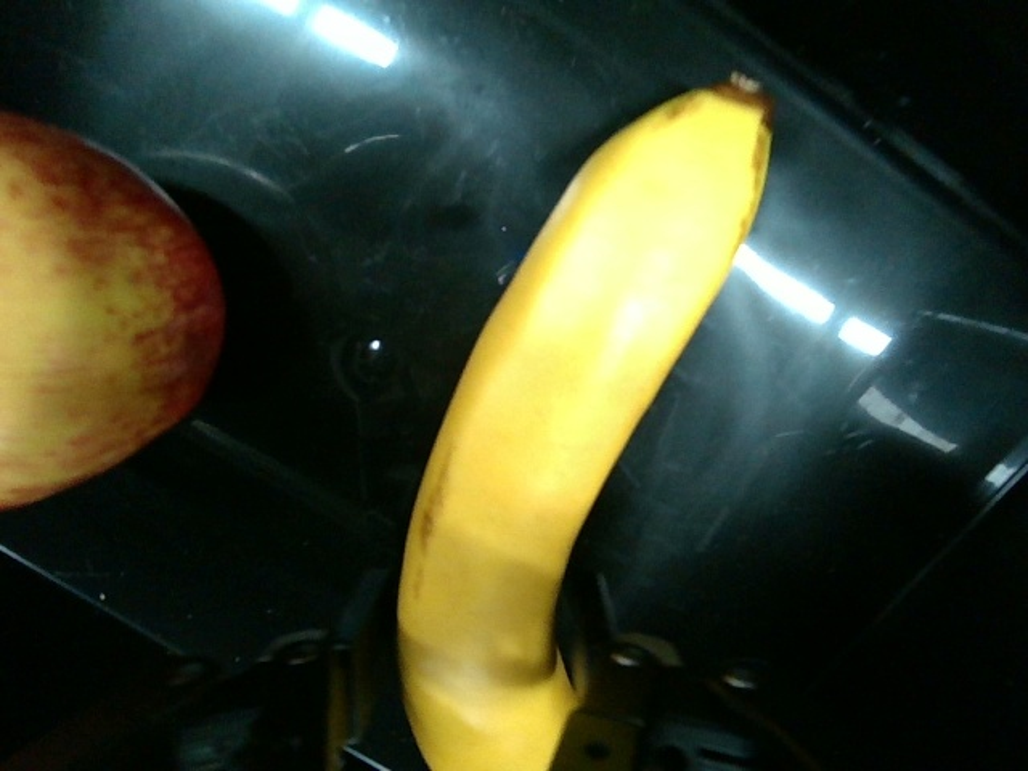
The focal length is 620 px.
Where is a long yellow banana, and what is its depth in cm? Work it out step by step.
Position in the image: (612, 289)
Endpoints: (461, 380), (627, 441)
Size in the image = √((627 - 461)² + (441 - 380)²) = 177 px
True size ≈ 3.4 cm
Depth = focal length × true size / size in the image = 620 × 3.4 / 177 = 11.9 cm
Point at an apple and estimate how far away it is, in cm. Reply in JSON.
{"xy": [113, 304], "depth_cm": 10.1}
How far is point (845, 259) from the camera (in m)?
0.141
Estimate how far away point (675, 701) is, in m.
0.110
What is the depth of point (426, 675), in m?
0.131
